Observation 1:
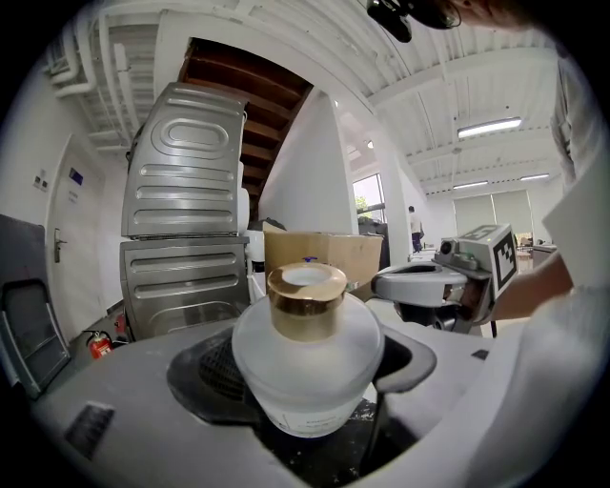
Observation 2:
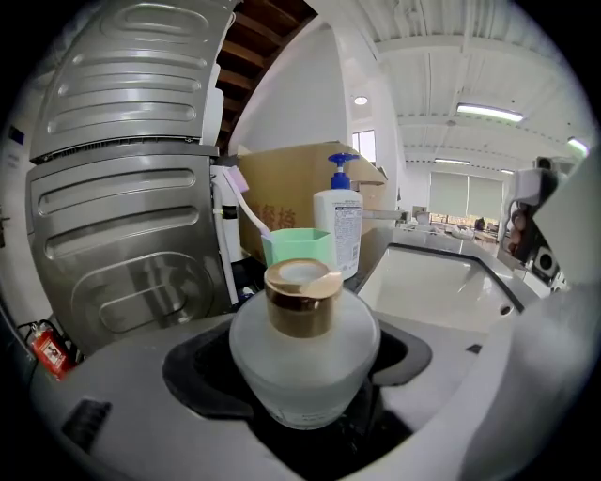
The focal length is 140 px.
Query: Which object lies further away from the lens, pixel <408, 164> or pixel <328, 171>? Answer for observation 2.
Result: Pixel <408, 164> is more distant.
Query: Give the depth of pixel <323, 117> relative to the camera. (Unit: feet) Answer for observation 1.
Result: It's about 4.0 ft away.
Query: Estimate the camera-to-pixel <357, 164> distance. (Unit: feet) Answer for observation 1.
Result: Roughly 11.7 ft from the viewpoint.
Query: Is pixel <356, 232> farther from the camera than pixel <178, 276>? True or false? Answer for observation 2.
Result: False.
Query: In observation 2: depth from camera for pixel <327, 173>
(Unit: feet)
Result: It's roughly 1.1 ft from the lens.
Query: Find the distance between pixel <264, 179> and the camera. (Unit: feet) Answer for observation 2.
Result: About 1.6 ft.
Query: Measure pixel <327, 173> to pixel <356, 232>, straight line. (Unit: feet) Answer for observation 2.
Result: Estimated: 0.7 ft.
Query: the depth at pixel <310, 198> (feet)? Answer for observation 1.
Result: Estimated at 4.7 ft.
